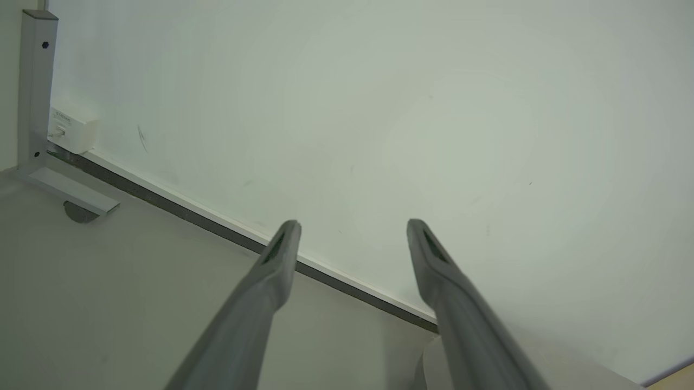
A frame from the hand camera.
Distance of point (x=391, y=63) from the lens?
53.2cm.
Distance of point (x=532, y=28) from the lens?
49.5cm.
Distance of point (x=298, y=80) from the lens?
54.9cm.
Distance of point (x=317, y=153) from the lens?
62.6cm.
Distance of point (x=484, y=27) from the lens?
49.7cm.
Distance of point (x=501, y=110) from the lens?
57.4cm.
